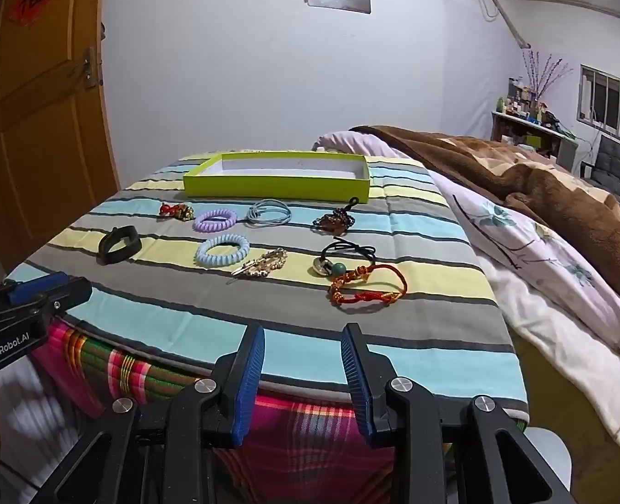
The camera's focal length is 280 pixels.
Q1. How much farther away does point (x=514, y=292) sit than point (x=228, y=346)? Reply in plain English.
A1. 21.3 cm farther.

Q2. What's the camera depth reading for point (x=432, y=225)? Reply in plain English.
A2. Maybe 32.5 cm.

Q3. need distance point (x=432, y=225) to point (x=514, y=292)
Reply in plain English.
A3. Estimated: 23.5 cm.

